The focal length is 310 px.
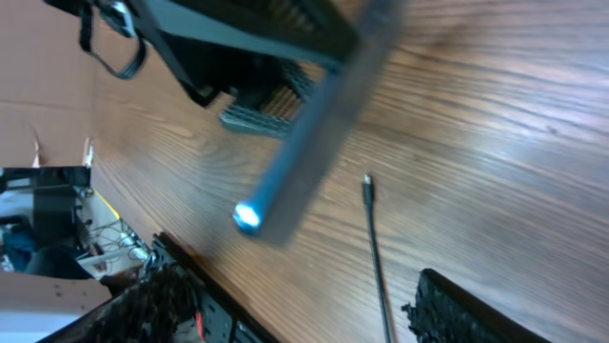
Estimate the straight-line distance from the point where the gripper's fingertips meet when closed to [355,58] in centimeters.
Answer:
8.4

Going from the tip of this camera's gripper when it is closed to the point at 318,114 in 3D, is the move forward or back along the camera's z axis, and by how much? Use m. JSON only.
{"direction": "forward", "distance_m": 0.021}

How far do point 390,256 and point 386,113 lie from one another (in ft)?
0.441

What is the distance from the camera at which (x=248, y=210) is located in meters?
0.107

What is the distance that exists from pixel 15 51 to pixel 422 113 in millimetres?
881

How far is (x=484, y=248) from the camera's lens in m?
0.241

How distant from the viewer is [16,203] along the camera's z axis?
3352 millimetres

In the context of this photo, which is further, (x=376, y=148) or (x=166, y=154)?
(x=166, y=154)

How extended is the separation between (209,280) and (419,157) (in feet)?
1.207

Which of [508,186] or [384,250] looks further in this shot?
[384,250]

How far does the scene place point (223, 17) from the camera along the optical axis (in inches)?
4.43

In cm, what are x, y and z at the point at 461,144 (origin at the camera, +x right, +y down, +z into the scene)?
(12.9, -2.1, 24.9)

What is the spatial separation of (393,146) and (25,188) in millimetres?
4447

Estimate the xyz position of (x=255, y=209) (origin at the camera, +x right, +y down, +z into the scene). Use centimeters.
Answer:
(-1.6, 1.3, 10.7)

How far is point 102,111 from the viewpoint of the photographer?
2.515ft

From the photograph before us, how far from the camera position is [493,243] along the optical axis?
23.8 centimetres

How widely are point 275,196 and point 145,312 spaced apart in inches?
2.08

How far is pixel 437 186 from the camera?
0.262 metres

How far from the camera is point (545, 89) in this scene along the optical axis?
21.2 centimetres

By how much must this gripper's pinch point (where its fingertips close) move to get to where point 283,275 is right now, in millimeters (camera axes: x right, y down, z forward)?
(-23, 97, 290)

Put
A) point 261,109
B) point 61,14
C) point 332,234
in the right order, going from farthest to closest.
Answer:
1. point 61,14
2. point 332,234
3. point 261,109

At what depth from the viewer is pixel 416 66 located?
0.267 metres

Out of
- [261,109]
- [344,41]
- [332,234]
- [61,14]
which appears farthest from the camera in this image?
[61,14]

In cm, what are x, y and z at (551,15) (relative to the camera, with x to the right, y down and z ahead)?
(17.0, -10.5, 20.9)

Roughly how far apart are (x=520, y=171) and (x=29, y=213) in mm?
4522

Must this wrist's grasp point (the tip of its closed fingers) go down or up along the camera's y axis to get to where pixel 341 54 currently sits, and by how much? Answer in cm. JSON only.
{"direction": "up", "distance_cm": 7.8}

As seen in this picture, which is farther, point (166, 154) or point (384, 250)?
point (166, 154)
